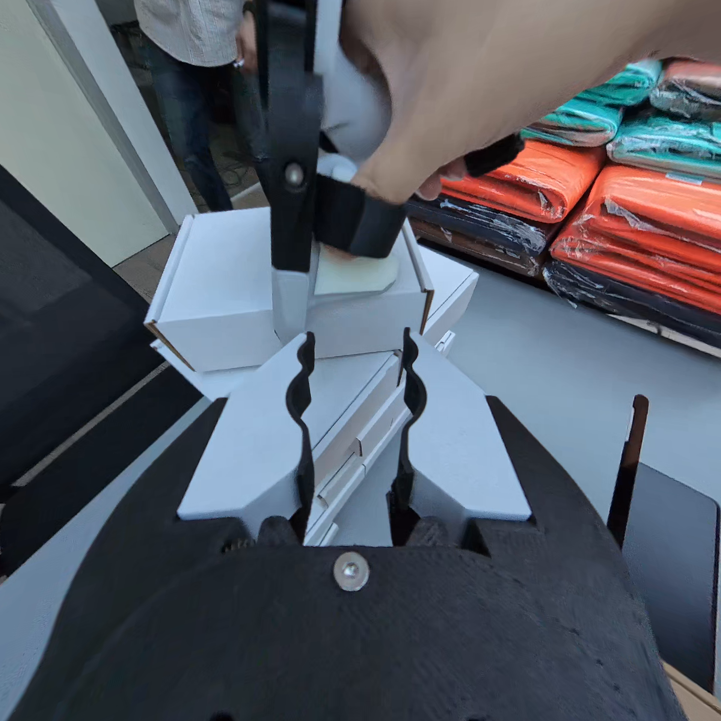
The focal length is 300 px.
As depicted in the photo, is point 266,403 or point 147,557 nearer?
point 147,557

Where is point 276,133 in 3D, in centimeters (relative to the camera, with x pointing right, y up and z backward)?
(-2.5, 6.7, -8.9)

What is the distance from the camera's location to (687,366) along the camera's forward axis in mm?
510

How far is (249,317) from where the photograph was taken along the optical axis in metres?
0.168

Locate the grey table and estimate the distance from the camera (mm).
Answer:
(546, 351), 534 mm

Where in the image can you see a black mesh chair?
(58, 312)

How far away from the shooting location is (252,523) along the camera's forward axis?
0.064m

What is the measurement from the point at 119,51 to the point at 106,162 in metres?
0.506

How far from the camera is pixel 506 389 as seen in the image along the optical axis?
1.620ft

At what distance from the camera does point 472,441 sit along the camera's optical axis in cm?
7.8

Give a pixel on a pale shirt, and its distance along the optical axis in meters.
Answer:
[187, 35], 1.071 meters

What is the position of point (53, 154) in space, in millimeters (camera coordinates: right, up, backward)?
(-1471, 986, -1448)

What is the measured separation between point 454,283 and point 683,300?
499 mm

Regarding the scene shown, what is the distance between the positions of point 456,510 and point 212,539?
0.161ft

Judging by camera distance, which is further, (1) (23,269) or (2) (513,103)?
(1) (23,269)

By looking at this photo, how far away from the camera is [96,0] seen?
132.5 centimetres

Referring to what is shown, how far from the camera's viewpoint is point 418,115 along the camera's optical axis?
0.310ft

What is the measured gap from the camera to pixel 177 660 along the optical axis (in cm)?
4.1

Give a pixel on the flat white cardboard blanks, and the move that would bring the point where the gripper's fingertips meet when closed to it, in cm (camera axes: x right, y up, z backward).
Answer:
(351, 429), offset (-0.6, -6.1, -5.0)

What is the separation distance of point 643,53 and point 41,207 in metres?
0.760

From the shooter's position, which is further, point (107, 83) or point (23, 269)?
point (107, 83)
